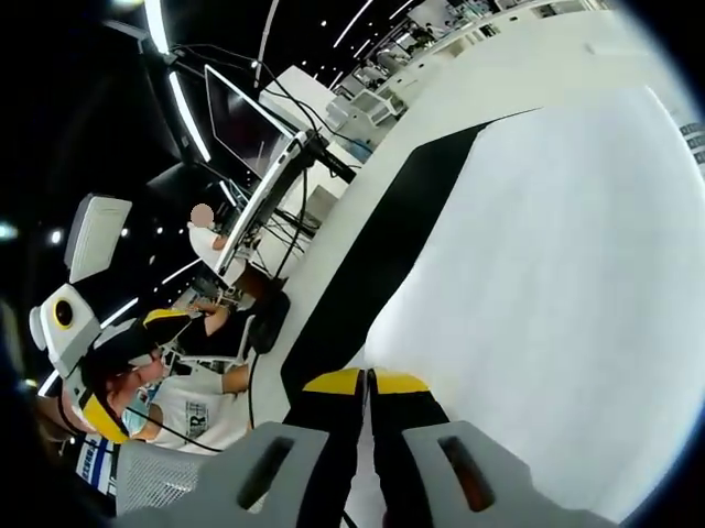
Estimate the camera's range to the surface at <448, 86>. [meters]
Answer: About 0.342 m.
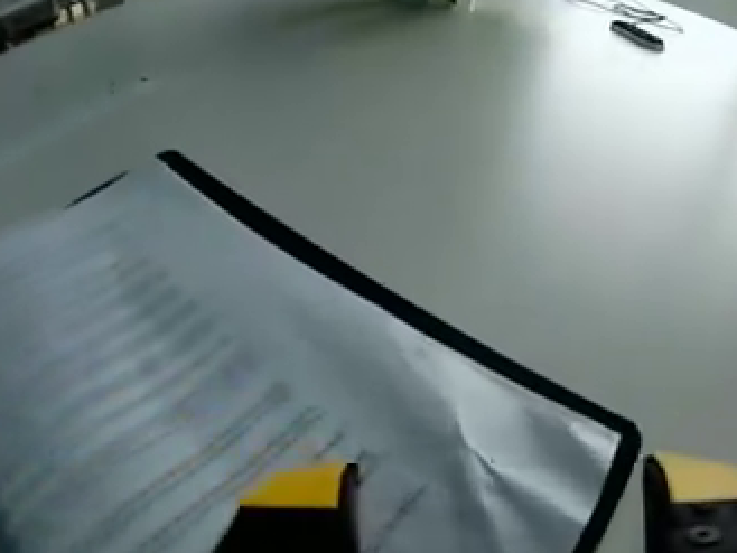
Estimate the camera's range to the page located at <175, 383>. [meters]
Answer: About 0.159 m.
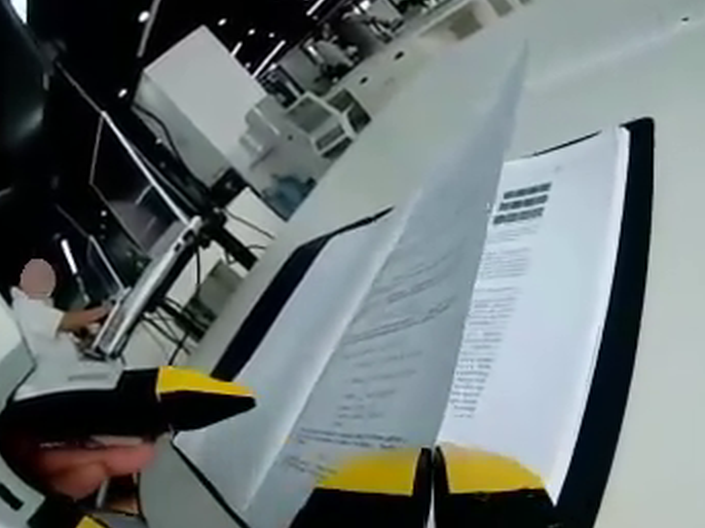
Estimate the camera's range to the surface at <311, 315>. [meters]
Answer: About 0.389 m.
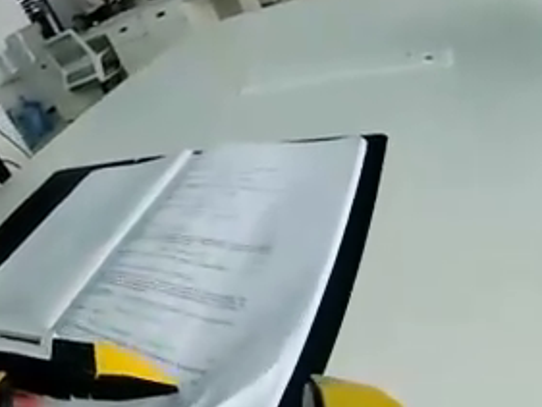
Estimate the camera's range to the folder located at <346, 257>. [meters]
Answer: About 0.252 m.
